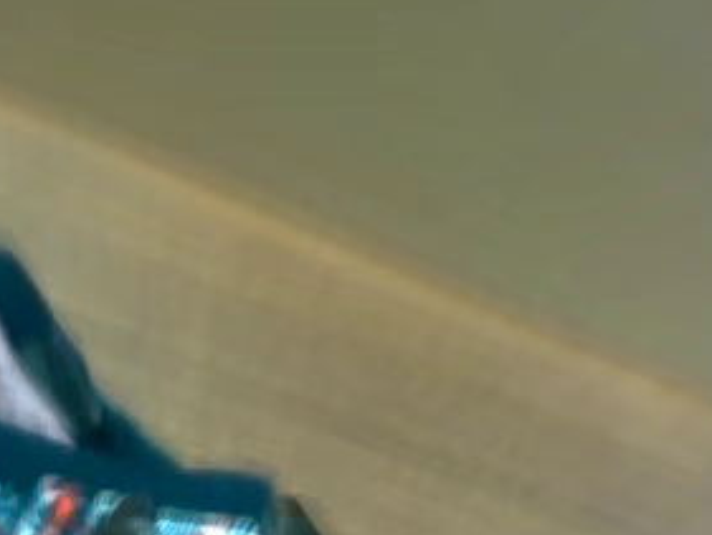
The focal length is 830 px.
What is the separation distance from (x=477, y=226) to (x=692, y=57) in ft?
0.389

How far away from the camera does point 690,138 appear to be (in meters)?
0.344

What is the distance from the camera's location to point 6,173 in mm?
376

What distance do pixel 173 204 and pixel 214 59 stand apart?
0.264 ft

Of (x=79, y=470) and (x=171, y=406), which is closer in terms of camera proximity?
(x=79, y=470)

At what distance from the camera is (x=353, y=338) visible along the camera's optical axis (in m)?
0.397

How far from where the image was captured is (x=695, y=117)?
1.106 ft

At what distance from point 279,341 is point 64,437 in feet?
0.532

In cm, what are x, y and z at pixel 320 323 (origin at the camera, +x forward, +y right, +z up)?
(39.4, -1.8, -2.6)

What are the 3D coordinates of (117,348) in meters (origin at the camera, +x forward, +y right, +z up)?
(0.345, -0.103, -0.035)

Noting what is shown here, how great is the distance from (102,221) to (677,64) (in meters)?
0.250

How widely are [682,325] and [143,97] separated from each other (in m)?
0.278

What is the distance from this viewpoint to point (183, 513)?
212mm

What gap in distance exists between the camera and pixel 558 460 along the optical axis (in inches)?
15.73

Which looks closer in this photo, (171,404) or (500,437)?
(171,404)

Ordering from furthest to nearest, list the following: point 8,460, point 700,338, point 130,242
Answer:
point 700,338, point 130,242, point 8,460

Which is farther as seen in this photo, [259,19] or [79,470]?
[259,19]

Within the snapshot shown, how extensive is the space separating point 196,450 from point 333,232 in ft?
0.455

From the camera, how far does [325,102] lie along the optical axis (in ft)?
1.196

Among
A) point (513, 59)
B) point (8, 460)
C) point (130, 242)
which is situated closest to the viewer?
point (8, 460)

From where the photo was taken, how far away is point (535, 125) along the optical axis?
353 millimetres

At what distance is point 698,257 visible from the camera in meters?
0.387

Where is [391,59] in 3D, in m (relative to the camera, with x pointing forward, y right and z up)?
(0.342, 0.013, 0.085)
